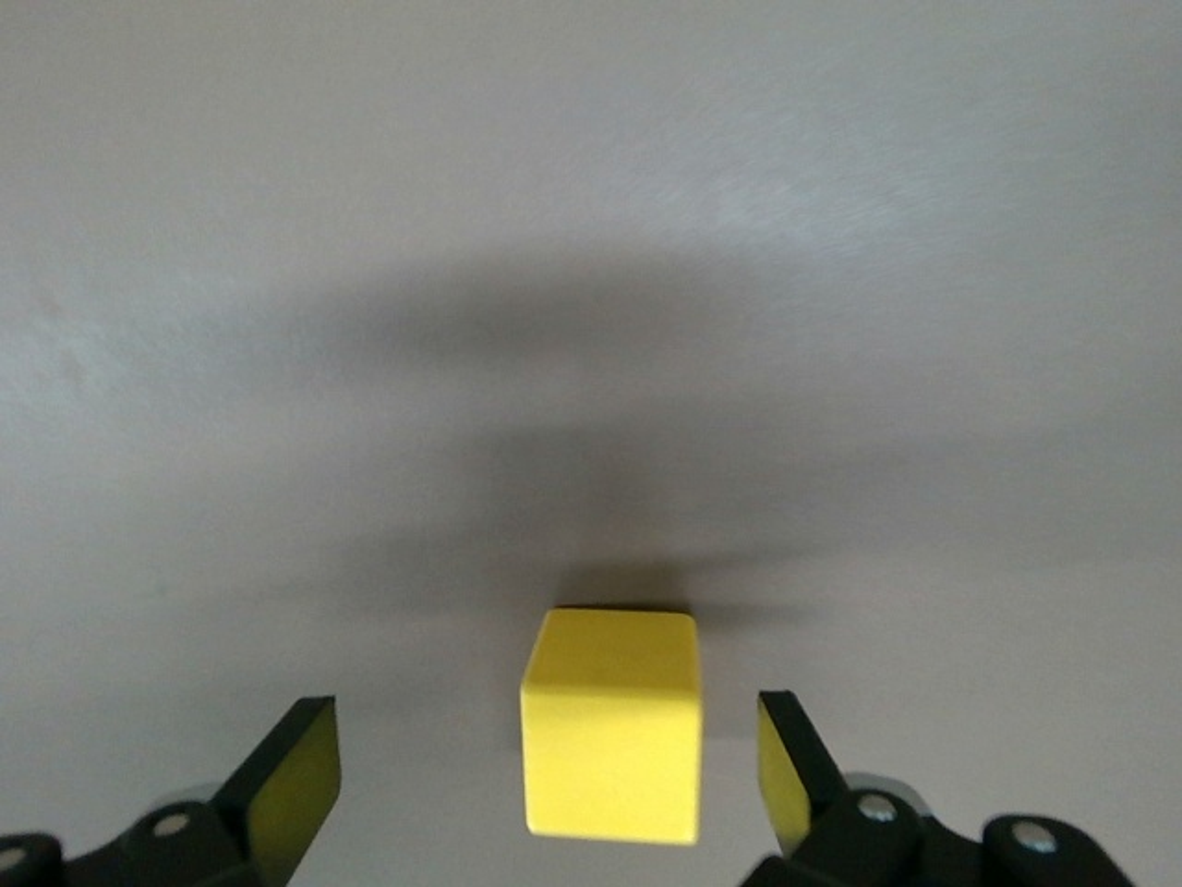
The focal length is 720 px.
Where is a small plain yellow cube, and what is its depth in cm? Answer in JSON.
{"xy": [614, 725], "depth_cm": 20.0}
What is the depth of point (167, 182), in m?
0.214
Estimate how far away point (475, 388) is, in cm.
22.2
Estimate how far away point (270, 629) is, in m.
0.251
